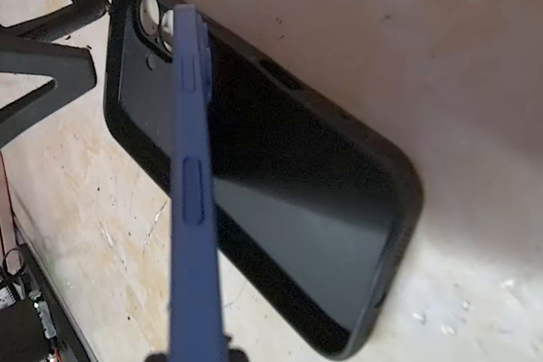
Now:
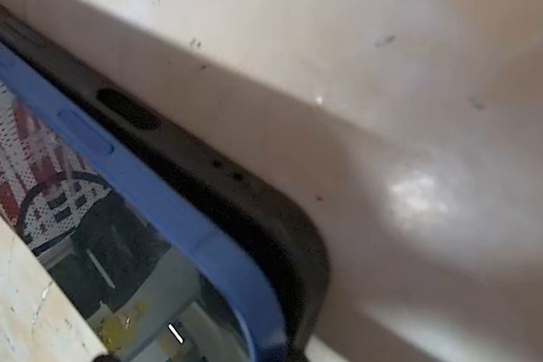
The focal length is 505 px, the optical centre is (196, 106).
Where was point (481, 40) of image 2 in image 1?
[434, 17]
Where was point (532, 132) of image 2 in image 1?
[461, 72]
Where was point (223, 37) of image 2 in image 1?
[296, 17]
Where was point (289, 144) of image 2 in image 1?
[332, 87]
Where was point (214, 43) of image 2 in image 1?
[290, 20]
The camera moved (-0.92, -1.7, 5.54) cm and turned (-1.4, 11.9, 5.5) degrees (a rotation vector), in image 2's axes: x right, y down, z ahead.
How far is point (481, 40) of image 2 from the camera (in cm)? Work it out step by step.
Same point in image 1: (434, 17)
Lens distortion: small, but non-square pixels can throw off triangulation
Depth ≈ 6.2 cm
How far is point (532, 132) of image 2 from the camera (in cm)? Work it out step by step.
Same point in image 1: (461, 72)
Lens distortion: small
Without the rotation = (461, 72) rotated by (1.4, -11.9, -5.5) degrees = (335, 44)
Shift in x = 335 - 532 = -197 px
Pixels from centre = 335 - 196 = 139 px
Depth = (focal length × move right - pixels from centre × move ahead) / shift = (505 × (-0.92) - 139 × 5.54) / (-197) = (-464.6 - 770.06) / (-197) = -1234.66 / (-197) = 6.3 cm
